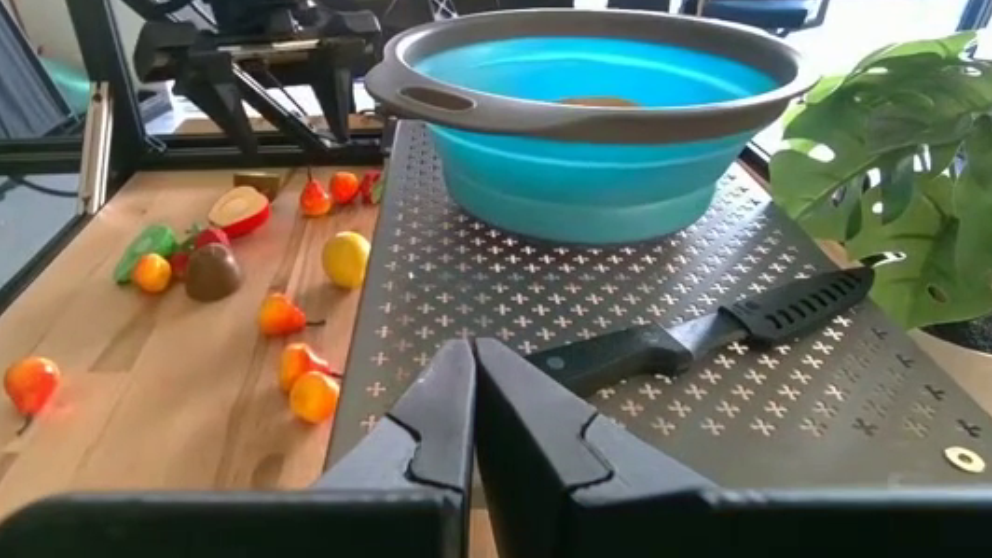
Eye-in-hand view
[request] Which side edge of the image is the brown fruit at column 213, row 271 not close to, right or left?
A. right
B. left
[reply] A. right
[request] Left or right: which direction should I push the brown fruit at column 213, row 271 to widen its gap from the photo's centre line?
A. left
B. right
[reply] A. left
